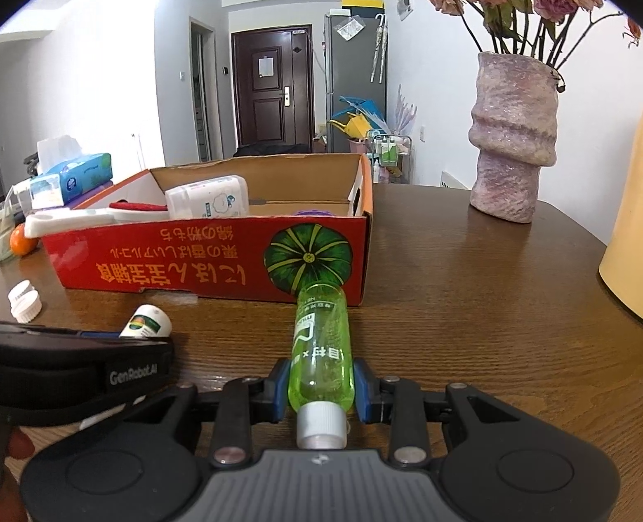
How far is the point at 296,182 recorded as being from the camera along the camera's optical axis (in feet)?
1.343

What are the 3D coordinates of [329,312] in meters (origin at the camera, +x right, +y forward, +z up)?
(0.004, 0.154, -0.026)

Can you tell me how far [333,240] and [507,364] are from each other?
0.143 meters

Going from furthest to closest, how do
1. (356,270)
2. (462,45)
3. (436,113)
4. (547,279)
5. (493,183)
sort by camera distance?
(436,113) > (462,45) > (493,183) > (547,279) > (356,270)

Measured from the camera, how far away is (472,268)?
272mm

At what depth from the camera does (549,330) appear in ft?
0.625

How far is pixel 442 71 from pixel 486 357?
59.52 inches

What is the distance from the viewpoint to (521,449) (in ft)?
0.153

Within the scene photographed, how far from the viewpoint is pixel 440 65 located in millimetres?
1213

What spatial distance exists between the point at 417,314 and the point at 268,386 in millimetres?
148

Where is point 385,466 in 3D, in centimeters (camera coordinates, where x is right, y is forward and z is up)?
(1.3, 4.9, -4.0)

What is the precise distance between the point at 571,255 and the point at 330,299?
0.349 metres

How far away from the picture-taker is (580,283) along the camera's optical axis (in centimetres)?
24.7

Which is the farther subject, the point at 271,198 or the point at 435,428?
the point at 271,198

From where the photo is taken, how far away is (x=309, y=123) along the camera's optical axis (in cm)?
428.4

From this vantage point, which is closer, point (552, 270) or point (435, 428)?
point (435, 428)

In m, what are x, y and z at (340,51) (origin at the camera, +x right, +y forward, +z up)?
(0.172, 2.372, 1.965)

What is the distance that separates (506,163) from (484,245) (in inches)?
5.68

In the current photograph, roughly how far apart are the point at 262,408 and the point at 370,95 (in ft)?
9.903

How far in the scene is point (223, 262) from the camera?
8.39 inches

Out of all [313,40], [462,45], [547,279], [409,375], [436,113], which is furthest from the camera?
[313,40]

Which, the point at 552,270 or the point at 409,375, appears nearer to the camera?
the point at 409,375

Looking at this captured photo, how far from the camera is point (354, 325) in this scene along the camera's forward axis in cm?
20.8
